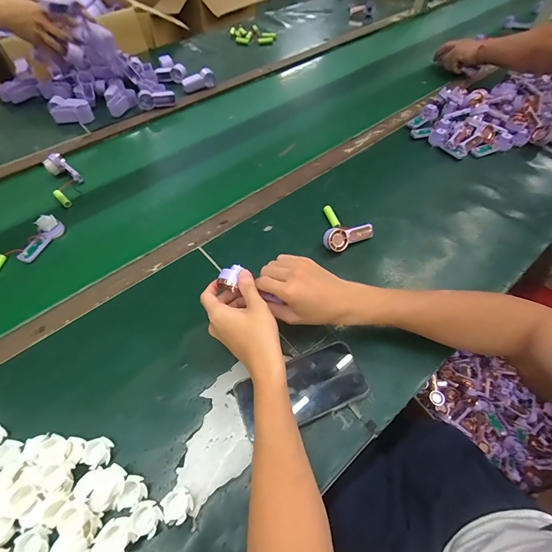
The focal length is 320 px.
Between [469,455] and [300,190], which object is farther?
[300,190]

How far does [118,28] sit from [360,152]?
3.111 feet

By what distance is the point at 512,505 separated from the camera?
45.6cm

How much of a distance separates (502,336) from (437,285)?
15.5 centimetres

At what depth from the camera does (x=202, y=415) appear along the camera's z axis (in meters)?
0.412

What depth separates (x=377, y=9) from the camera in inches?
50.00

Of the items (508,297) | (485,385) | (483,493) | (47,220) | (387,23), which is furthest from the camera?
(387,23)

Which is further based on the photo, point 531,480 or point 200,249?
point 531,480

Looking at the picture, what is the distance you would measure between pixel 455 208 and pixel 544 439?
0.787 meters

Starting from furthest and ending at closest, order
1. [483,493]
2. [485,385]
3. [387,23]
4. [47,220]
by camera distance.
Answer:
[387,23], [485,385], [47,220], [483,493]

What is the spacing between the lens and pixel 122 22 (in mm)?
1049

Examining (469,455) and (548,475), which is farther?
(548,475)

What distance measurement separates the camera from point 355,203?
0.636m

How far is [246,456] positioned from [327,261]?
31.9 centimetres

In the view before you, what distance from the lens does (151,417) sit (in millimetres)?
405

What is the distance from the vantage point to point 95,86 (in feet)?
2.856

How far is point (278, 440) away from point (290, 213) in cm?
39.2

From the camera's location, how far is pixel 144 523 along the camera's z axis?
0.342m

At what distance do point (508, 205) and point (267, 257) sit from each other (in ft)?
1.596

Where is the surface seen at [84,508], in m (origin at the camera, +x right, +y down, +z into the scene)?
(-0.196, 0.237, 0.329)

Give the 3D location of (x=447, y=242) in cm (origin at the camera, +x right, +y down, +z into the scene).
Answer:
(31.3, -6.1, 58.7)

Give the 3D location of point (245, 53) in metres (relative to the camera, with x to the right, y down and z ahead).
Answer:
(-0.103, -0.759, 1.101)

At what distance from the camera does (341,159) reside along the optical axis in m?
0.724
